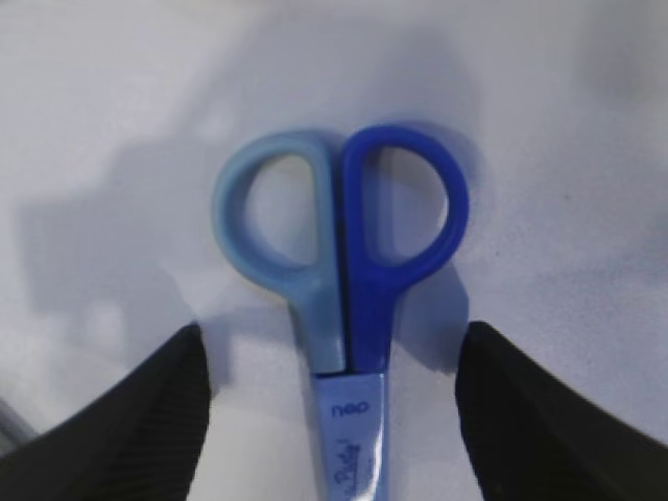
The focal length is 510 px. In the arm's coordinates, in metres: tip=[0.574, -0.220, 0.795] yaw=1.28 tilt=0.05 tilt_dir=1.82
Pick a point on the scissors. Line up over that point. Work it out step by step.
Scissors: at (341, 296)
Going straight down, the gripper lands at: (331, 338)
Error right in the image ≈ 0.002 m
Error up in the image ≈ 0.014 m
Image right, in the arm's axes = (cos(yaw), sin(yaw)) = (cos(1.28), sin(1.28)) = (0.287, 0.958)
Image up, in the arm's axes = (-sin(yaw), cos(yaw)) = (-0.958, 0.287)
Move = error right · image right + error up · image up = 0.002 · (0.287, 0.958) + 0.014 · (-0.958, 0.287) = (-0.013, 0.006) m
Target = tip + move = (0.574, -0.220) + (-0.013, 0.006) = (0.561, -0.214) m
Distance to move = √((-0.013)² + 0.006²) = 0.014 m
Lined up already (within 0.02 m)? 0.014 < 0.02, so yes
